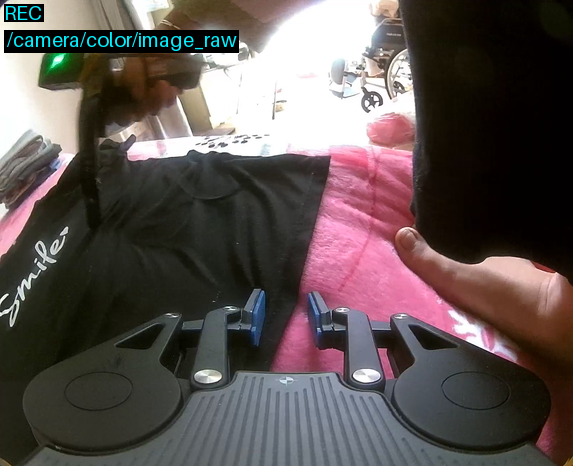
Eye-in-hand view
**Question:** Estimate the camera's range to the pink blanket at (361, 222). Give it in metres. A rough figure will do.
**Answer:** 0.20 m

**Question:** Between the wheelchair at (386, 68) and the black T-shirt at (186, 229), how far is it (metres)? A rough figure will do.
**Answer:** 1.54 m

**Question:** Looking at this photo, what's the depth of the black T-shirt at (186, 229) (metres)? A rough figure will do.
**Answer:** 0.22 m

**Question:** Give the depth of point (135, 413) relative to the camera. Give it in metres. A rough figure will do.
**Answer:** 0.04 m

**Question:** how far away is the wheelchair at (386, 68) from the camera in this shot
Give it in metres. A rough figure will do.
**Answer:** 1.25 m

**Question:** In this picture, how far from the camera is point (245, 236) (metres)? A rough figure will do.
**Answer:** 0.20 m

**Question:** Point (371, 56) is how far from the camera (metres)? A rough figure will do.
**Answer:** 1.32 m

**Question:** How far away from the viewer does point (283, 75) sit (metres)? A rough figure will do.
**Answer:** 2.02 m

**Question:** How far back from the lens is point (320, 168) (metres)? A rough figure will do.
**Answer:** 0.25 m

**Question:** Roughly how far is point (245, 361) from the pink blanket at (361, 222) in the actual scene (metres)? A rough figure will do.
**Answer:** 0.13 m

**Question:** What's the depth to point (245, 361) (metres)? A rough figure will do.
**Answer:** 0.13 m

